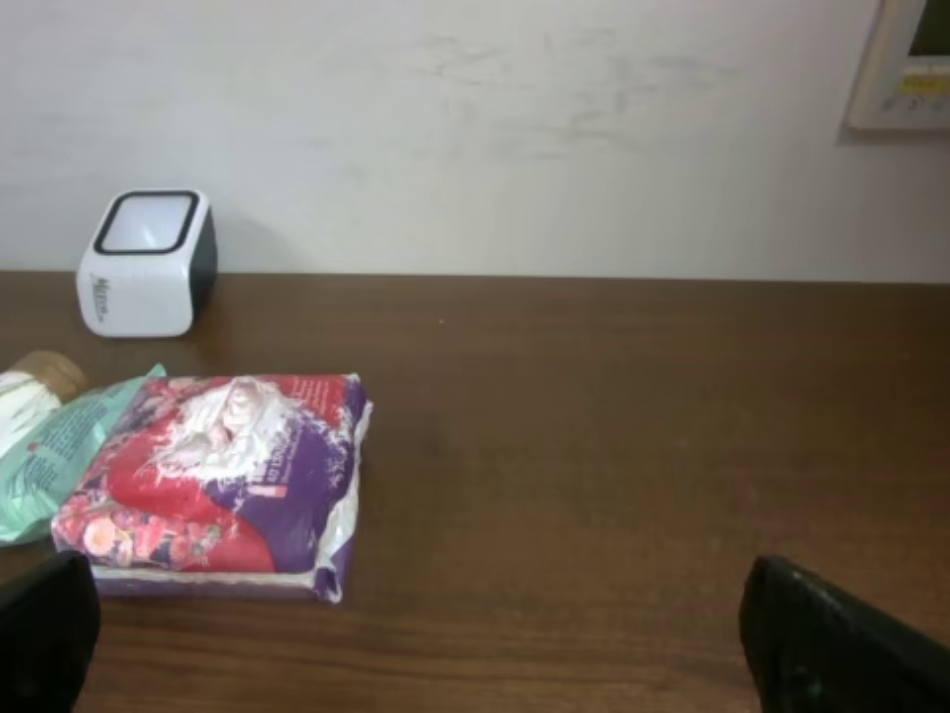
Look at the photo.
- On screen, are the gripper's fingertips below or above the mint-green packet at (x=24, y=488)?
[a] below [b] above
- a
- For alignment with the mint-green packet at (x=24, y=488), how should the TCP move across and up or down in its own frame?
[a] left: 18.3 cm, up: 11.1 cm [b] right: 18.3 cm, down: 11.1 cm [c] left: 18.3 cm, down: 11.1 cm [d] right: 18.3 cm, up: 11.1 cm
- c
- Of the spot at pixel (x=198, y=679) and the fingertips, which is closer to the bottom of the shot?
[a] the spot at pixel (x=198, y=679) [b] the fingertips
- a
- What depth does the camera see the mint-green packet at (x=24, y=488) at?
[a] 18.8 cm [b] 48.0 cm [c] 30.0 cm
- c
